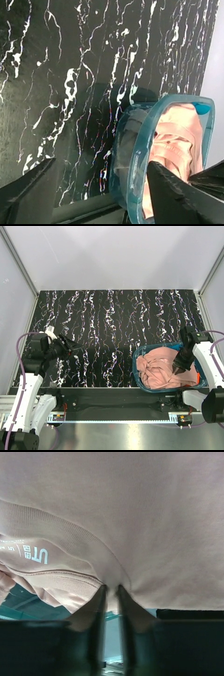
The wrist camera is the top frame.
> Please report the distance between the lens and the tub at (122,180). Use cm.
45.6 cm
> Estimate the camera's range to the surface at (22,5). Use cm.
29.5 cm
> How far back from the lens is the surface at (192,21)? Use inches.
27.1 in
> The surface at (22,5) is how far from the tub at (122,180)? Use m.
0.304 m
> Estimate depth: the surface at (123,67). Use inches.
18.7 in
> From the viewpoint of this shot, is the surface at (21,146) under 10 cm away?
no
